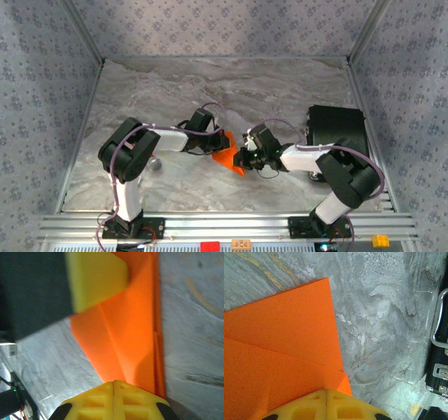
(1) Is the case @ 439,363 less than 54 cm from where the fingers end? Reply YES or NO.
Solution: YES
